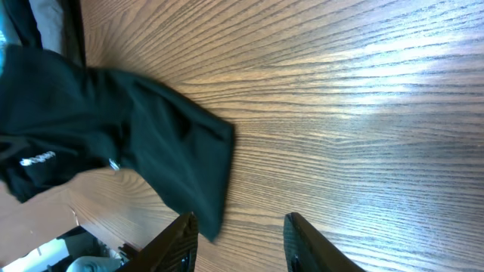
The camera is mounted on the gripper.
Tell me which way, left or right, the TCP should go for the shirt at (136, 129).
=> left
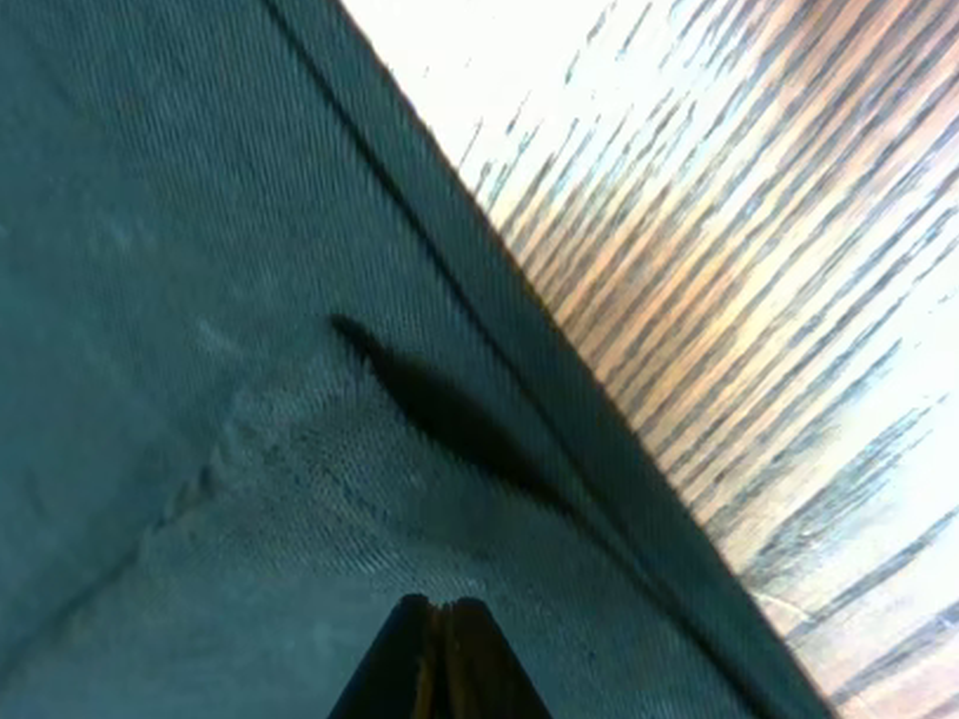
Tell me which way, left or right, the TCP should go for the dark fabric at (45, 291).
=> left
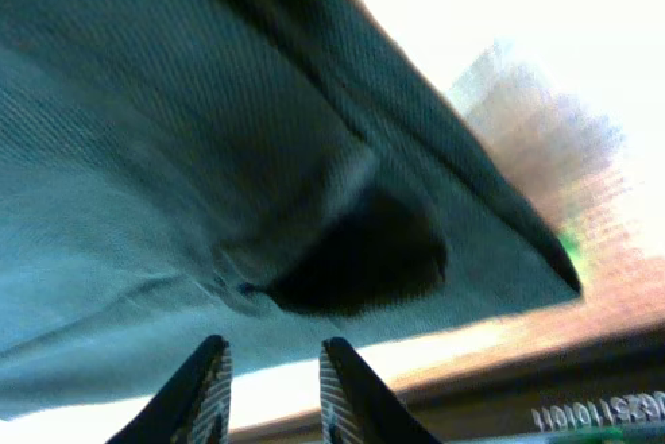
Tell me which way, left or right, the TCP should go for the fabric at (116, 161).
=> left
